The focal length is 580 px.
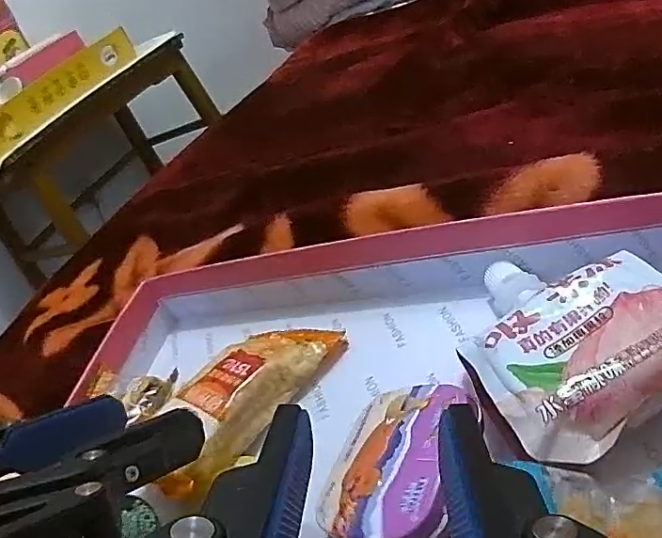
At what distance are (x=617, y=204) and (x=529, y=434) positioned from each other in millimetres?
102

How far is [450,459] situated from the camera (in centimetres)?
10.2

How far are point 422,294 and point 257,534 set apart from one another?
184 millimetres

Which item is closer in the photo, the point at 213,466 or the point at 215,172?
the point at 213,466

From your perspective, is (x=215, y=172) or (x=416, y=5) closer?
(x=215, y=172)

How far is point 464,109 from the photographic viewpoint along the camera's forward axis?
40.7cm

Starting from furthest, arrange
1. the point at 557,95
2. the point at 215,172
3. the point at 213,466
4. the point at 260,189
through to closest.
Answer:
the point at 215,172
the point at 260,189
the point at 557,95
the point at 213,466

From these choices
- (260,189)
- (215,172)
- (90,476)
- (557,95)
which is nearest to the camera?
(90,476)

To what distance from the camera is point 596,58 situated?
15.76 inches

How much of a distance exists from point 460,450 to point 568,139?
0.898 feet

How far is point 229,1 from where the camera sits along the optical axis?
6.983 feet

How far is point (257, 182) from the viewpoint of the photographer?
441 mm

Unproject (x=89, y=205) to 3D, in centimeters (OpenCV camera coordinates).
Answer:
(-70.0, -18.3, 157.0)

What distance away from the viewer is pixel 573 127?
0.330 meters

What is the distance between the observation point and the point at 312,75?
701 millimetres

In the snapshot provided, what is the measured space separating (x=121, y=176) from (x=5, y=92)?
0.528m

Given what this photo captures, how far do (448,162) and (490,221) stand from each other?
5.06 inches

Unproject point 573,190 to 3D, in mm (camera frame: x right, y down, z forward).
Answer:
(117, -39, 263)

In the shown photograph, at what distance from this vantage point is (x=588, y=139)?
31.1cm

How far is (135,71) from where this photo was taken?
4.185ft

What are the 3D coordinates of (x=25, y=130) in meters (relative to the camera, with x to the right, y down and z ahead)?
(-0.668, -0.299, 1.111)

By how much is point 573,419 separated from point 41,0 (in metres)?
1.810

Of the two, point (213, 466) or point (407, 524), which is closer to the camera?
point (407, 524)
